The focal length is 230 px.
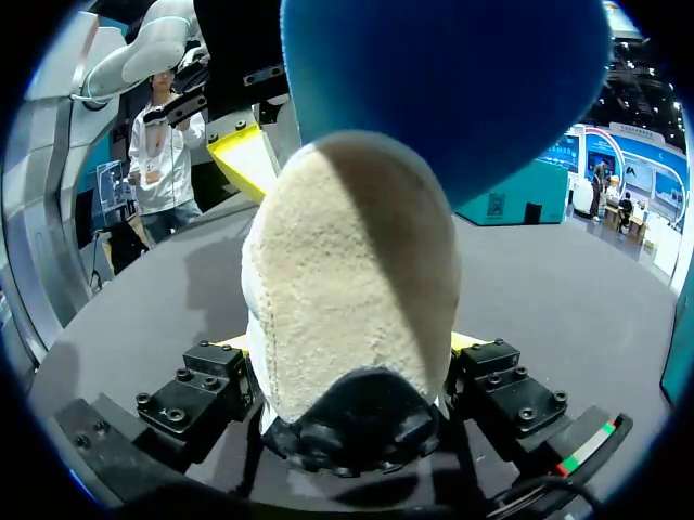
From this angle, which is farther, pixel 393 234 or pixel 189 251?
pixel 189 251

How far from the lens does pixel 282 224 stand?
0.05 metres

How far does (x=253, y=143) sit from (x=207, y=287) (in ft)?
0.61

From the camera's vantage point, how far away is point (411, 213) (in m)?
0.05

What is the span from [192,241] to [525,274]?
1.665 feet

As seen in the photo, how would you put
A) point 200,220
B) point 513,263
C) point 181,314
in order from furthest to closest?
point 200,220, point 513,263, point 181,314

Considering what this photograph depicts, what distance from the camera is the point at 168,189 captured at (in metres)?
0.88

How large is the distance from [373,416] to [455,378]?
4.8 centimetres

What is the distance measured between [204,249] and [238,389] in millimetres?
312

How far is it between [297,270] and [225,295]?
18.9 cm

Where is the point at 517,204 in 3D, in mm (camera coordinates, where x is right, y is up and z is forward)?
(322, 87, 355)

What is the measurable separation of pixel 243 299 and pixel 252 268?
0.16 metres

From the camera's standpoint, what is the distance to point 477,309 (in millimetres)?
170

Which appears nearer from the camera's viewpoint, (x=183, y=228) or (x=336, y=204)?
(x=336, y=204)

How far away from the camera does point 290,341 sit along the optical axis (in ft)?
0.17

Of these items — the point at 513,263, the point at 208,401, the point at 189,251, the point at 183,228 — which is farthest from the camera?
the point at 183,228

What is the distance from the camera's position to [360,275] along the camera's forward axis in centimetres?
5.3

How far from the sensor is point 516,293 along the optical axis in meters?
0.18

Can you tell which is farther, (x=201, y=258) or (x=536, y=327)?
(x=201, y=258)

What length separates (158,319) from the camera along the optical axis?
0.15 metres

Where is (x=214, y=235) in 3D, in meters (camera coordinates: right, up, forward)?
(-0.248, 0.024, 0.363)

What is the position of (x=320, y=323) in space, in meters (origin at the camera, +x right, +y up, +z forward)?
(-0.007, -0.017, 0.052)

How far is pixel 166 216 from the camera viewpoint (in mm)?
914
